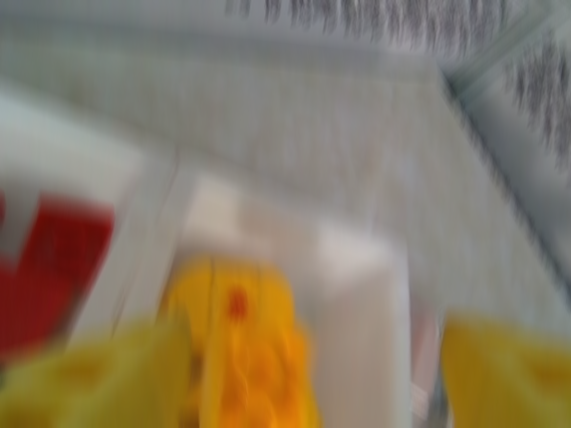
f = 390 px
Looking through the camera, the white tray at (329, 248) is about 19.5cm away.
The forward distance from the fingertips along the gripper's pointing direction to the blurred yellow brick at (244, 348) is 5.3cm.
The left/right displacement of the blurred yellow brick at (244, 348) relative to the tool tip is 3.1cm left.
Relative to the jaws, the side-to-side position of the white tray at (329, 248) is 0.7cm right.
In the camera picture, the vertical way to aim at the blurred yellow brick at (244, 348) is down.
